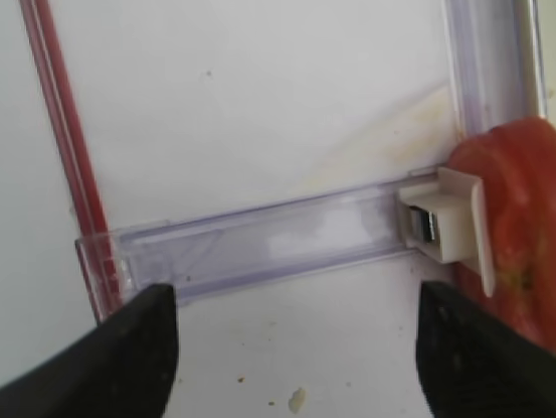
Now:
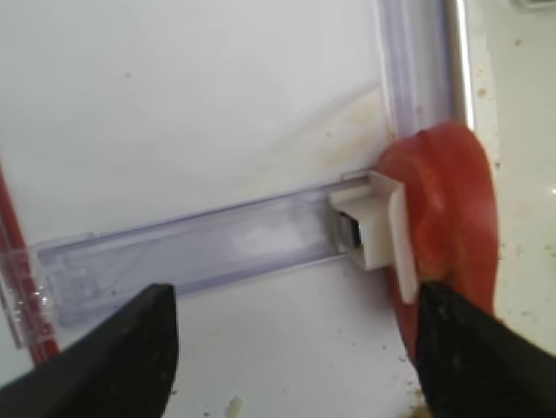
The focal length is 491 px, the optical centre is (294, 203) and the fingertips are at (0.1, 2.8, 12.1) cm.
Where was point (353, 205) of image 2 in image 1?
[424, 200]
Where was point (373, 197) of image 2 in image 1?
[442, 194]
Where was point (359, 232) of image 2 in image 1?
[431, 226]
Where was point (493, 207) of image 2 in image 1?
out of view
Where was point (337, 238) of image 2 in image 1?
[405, 233]
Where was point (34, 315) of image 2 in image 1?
[114, 297]
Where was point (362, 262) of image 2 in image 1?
[438, 255]
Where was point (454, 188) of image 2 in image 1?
[538, 182]
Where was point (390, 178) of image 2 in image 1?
[464, 173]
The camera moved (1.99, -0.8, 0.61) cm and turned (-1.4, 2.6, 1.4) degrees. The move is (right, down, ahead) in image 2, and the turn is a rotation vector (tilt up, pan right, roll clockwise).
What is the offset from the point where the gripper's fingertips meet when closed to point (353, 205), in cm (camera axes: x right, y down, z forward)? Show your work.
Match in image 1: (424, 200)
Lens distortion: small
Corrected for the turn = (424, 200) rotated by (1.4, -2.6, -1.4) degrees = (400, 185)
Parallax in x = 400 - 353 = 47 px
Pixels from centre = 400 - 294 = 106 px
Depth = (focal length · move right - pixels from centre · move ahead) / parallax = (491 · 1.99 - 106 · 0.61) / 47 = (977.09 - 64.66) / 47 = 912.43 / 47 = 19.4 cm
Right of the camera = (x - centre x) · depth / focal length = (353 - 294) · 19.4 / 491 = 2.3 cm
Down from the camera = (y - centre y) · depth / focal length = (205 - 203) · 19.4 / 491 = 0.1 cm
From the fingertips = (right, down, depth) - fingertips = (2.3, 0.1, 19.4) - (0.1, 2.8, 12.1) = (2.2, -2.7, 7.3) cm
Is that point where the fingertips would close? no
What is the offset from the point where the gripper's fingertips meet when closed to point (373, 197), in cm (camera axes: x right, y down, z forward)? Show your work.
Match in image 1: (442, 194)
Lens distortion: small
Corrected for the turn = (442, 194) rotated by (1.4, -2.6, -1.4) degrees = (418, 179)
Parallax in x = 418 - 373 = 45 px
Pixels from centre = 418 - 294 = 124 px
Depth = (focal length · move right - pixels from centre · move ahead) / parallax = (491 · 1.99 - 124 · 0.61) / 45 = (977.09 - 75.64) / 45 = 901.45 / 45 = 20.0 cm
Right of the camera = (x - centre x) · depth / focal length = (373 - 294) · 20.0 / 491 = 3.2 cm
Down from the camera = (y - centre y) · depth / focal length = (197 - 203) · 20.0 / 491 = -0.2 cm
From the fingertips = (right, down, depth) - fingertips = (3.2, -0.2, 20.0) - (0.1, 2.8, 12.1) = (3.1, -3.0, 7.9) cm
Is that point where the fingertips would close? no
